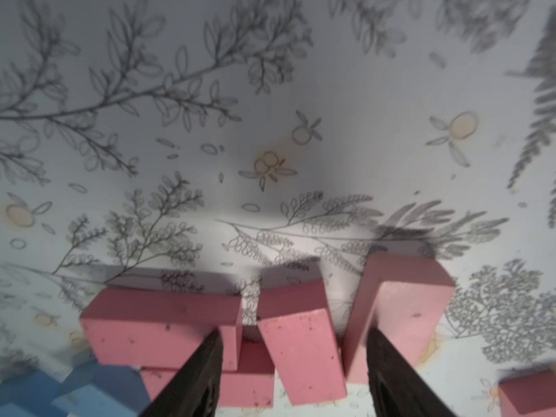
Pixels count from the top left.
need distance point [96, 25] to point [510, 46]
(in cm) 11.4cm
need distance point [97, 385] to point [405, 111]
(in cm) 17.2cm
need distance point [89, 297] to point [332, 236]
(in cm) 11.1cm
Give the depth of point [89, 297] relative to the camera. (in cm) 11.1cm
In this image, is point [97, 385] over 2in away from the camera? yes
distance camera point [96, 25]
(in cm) 6.6cm
